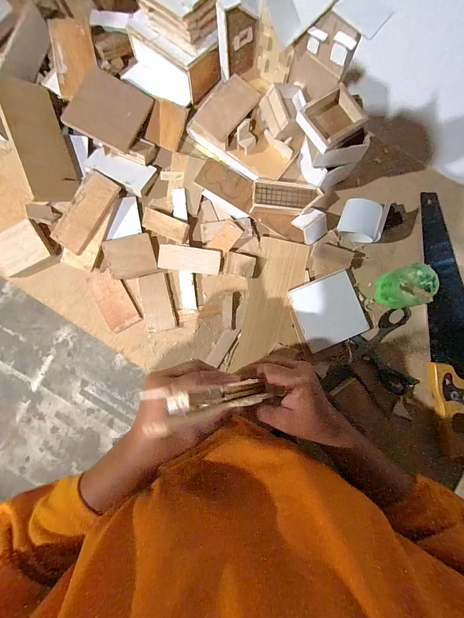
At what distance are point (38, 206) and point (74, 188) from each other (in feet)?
0.23

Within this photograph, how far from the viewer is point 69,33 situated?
41.9cm

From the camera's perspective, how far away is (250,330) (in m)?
0.43

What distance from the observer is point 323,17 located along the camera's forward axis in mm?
311

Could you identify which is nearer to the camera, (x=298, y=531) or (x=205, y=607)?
(x=205, y=607)

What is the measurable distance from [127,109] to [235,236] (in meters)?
0.26

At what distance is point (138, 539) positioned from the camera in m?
0.22

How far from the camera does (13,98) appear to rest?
1.262ft

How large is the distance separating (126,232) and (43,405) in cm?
122.8

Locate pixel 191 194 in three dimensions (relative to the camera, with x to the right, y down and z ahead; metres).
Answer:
(-0.065, -0.184, 0.438)

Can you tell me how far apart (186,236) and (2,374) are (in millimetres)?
1375

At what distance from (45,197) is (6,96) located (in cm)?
13.7

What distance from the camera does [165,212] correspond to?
0.45 m

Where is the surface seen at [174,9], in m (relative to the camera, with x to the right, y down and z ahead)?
(-0.076, -0.400, 0.362)

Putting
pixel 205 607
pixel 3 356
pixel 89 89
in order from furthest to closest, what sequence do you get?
pixel 3 356
pixel 89 89
pixel 205 607

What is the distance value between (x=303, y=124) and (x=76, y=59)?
374 millimetres

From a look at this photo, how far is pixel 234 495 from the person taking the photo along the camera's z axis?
0.871 ft

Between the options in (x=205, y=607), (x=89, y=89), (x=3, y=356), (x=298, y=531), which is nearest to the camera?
(x=205, y=607)

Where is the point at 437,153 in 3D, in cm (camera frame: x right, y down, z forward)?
(57.4, -43.5, 75.9)

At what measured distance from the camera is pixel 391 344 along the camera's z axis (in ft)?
1.41

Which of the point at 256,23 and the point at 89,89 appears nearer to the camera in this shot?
the point at 256,23

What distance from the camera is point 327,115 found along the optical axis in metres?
0.35
